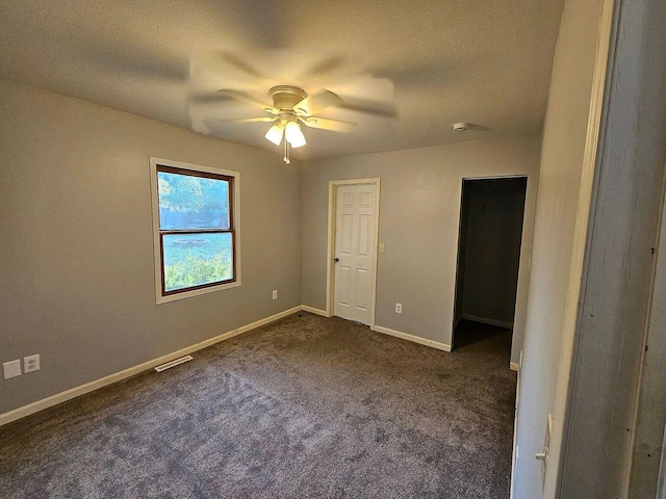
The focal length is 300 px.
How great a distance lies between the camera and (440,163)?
11.2 ft

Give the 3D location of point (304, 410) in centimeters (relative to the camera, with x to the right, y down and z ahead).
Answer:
(-23, 127, 239)

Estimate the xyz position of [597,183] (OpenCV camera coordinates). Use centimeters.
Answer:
(30, -7, 34)

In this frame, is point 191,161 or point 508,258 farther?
point 508,258

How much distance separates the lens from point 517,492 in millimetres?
1361

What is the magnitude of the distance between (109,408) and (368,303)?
116 inches

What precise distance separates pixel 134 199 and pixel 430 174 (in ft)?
9.98

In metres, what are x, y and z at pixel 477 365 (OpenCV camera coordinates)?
(1.51, 1.21, 3.17)

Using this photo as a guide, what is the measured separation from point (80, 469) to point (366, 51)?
2.88m

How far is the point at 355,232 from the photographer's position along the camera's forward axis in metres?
4.25

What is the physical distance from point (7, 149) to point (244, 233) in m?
2.09

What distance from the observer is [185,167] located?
3.11 metres

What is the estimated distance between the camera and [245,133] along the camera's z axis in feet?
10.3

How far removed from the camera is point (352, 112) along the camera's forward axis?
8.02 feet

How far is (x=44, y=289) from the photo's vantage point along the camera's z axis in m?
2.28

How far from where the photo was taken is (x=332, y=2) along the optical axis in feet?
4.10

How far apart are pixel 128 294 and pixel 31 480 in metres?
1.39

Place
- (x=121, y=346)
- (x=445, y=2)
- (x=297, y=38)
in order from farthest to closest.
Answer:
(x=121, y=346), (x=297, y=38), (x=445, y=2)

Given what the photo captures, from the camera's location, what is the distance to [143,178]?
9.14 ft

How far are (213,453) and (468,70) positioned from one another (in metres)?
2.81

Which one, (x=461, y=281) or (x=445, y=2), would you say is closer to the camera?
(x=445, y=2)

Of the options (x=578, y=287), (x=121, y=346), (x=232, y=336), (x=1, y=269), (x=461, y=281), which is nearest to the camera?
(x=578, y=287)

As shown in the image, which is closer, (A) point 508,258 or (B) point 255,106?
(B) point 255,106
